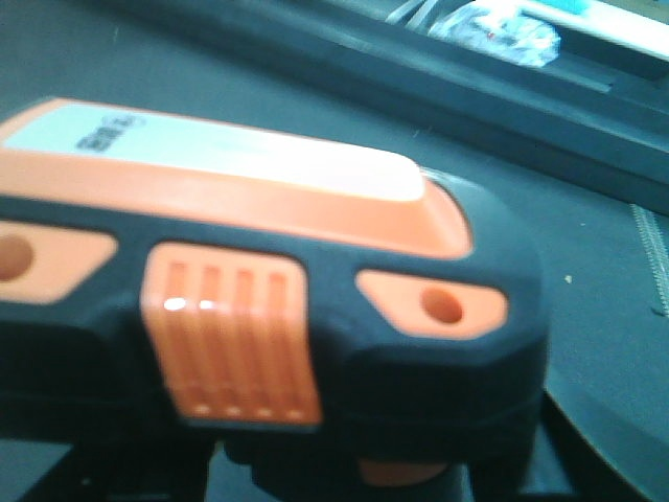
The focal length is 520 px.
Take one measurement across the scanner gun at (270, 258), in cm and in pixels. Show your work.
Actual span ≈ 5.0 cm
Endpoints: (246, 444), (287, 133)
Span in pixels = √((287 - 246)² + (444 - 133)²) = 314 px
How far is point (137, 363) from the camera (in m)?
0.060
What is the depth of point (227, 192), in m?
0.069
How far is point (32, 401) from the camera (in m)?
0.063
